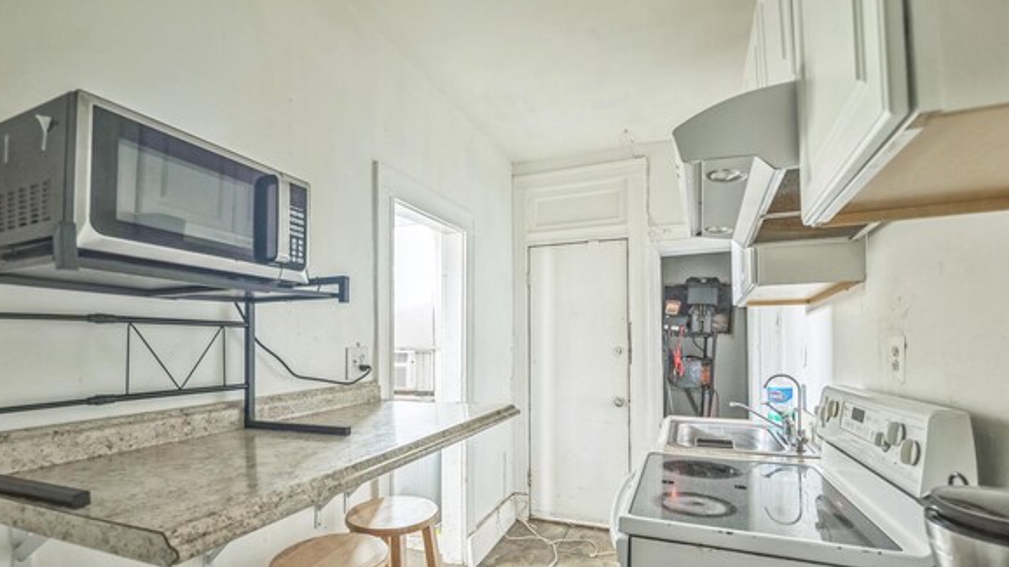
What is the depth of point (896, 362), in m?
1.321
